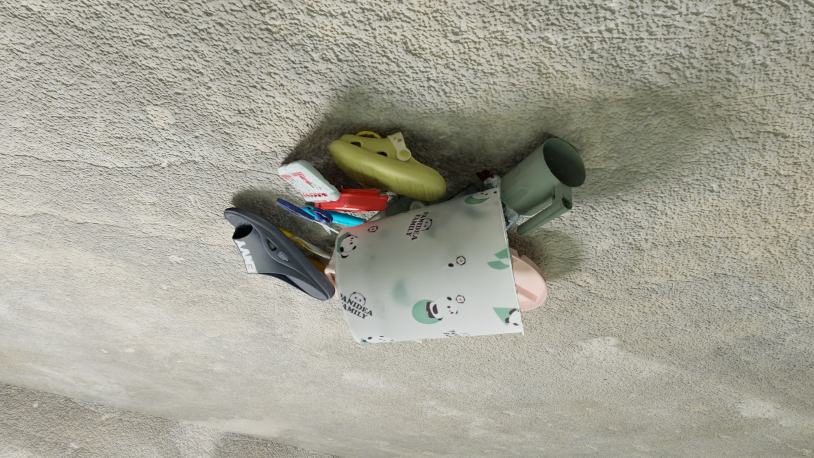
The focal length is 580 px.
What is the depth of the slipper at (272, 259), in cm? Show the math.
Edge pixels: (225, 210), (327, 300)
Actual span across the view ≈ 25.9 cm
Span in the image = √((327 − 225)² + (300 − 210)²) = 136 px
Distance from the camera = focal length × actual span ÷ span in the image = 580 × 25.9 ÷ 136 = 110.5 cm
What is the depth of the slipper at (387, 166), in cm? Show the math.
Edge pixels: (328, 149), (443, 177)
Actual span across the view ≈ 18.1 cm
Span in the image = √((443 − 328)² + (177 − 149)²) = 118 px
Distance from the camera = focal length × actual span ÷ span in the image = 580 × 18.1 ÷ 118 = 89.0 cm
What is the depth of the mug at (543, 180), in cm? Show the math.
Edge pixels: (510, 209), (578, 153)
Actual span across the view ≈ 13.1 cm
Span in the image = √((578 − 510)² + (209 − 153)²) = 88 px
Distance from the camera = focal length × actual span ÷ span in the image = 580 × 13.1 ÷ 88 = 86.3 cm
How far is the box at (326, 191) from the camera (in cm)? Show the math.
Edge pixels: (278, 168), (383, 210)
Actual span across the view ≈ 18.1 cm
Span in the image = √((383 − 278)² + (210 − 168)²) = 113 px
Distance from the camera = focal length × actual span ÷ span in the image = 580 × 18.1 ÷ 113 = 92.9 cm
